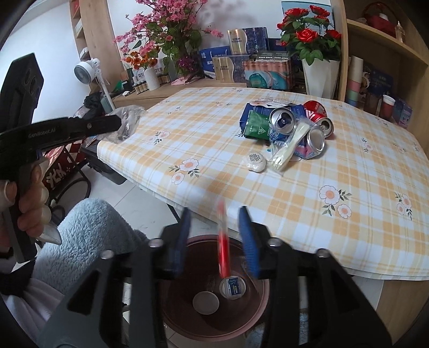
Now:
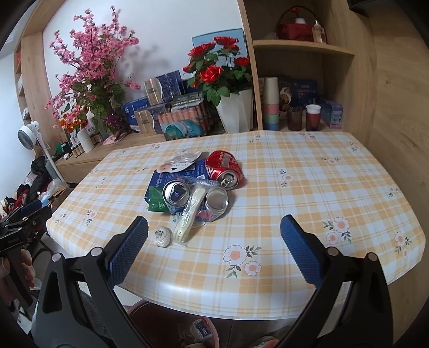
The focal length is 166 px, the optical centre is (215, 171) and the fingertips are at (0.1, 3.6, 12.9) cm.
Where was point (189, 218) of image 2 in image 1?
[291, 148]
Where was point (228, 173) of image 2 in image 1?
[325, 121]
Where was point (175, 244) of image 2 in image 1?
[270, 172]
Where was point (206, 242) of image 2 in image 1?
[302, 176]
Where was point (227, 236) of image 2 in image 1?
[322, 175]
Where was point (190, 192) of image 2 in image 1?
[295, 123]
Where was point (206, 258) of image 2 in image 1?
[303, 191]
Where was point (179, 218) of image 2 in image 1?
[277, 147]
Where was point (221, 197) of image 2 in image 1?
[320, 139]
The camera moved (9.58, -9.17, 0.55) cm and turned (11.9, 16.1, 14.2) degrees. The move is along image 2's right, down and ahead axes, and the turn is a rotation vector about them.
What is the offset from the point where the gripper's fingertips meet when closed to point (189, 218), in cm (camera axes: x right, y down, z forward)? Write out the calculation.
In image 1: (291, 148)
Lens distortion: too large to triangulate
Depth: about 29.6 cm
Right of the camera: about -4.7 cm
Down from the camera: about 8.7 cm
From the fingertips = (right, down, depth) - fingertips = (-4.7, 8.7, 29.6) - (0.1, 3.6, 12.9) = (-4.8, 5.1, 16.7) cm
Between the fingers? no
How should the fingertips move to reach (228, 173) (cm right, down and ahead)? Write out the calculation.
In image 1: (325, 121)
Lens distortion: too large to triangulate
Depth: about 35.8 cm
Right of the camera = (x - centre x) * depth / focal length = (228 - 215) * 35.8 / 166 = 2.8 cm
Down from the camera = (y - centre y) * depth / focal length = (173 - 171) * 35.8 / 166 = 0.4 cm
From the fingertips = (right, down, depth) - fingertips = (2.8, 0.4, 35.8) - (0.1, 3.6, 12.9) = (2.7, -3.2, 22.9) cm
Between the fingers? no
